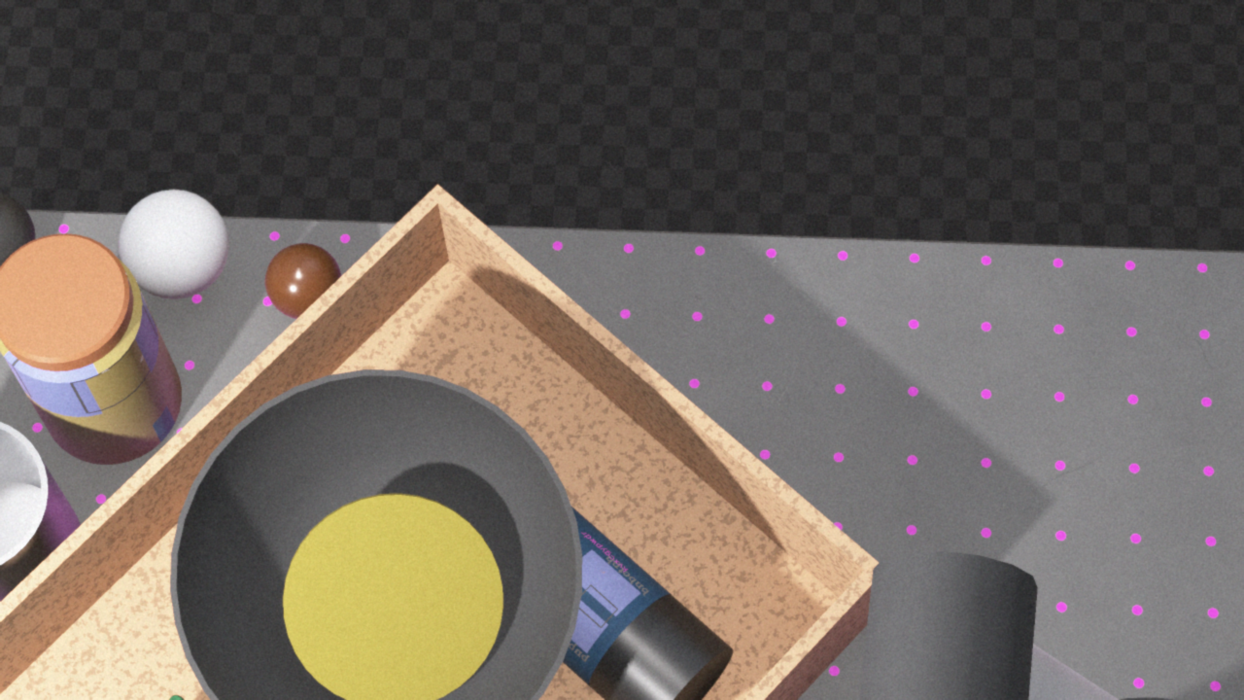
From the camera, how far is the jar @ x=86, y=349? (Unit: feet)
Answer: Looks like 4.4ft.
How far is the ball @ x=299, y=277 from me, looking through this camera? (Unit: feet)
Answer: The camera is 4.8ft from the ball @ x=299, y=277.
Give me the range from the camera to the bowl @ x=344, y=464. (Unit: feet)
Answer: I'd say 4.5ft.
